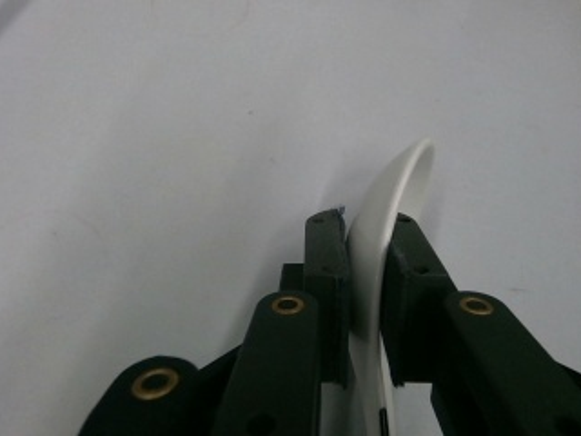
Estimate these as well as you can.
The white spoon at [387, 237] lies at a distance from the point at [48, 191] of about 0.11 m.
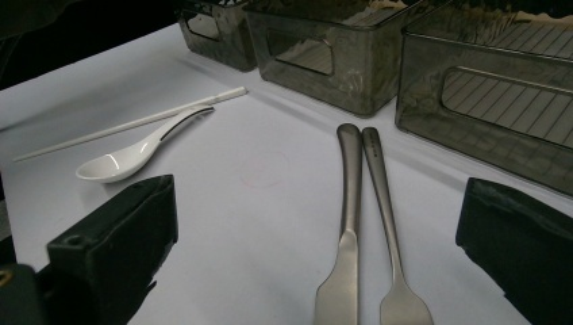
The steel fork at [387, 224] lies at a distance from the steel knife at [346, 224] of about 0.02 m.
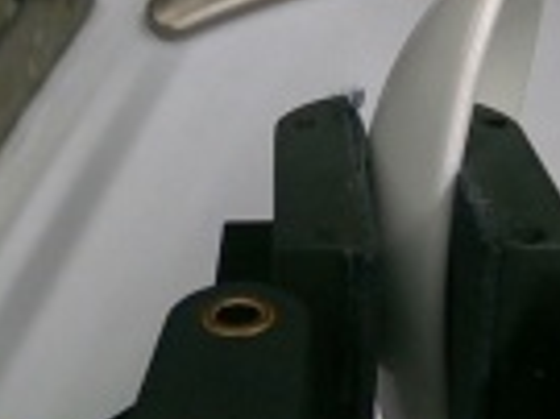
The spoon at [466, 56] lies at a distance from the point at [296, 392] of about 0.05 m.
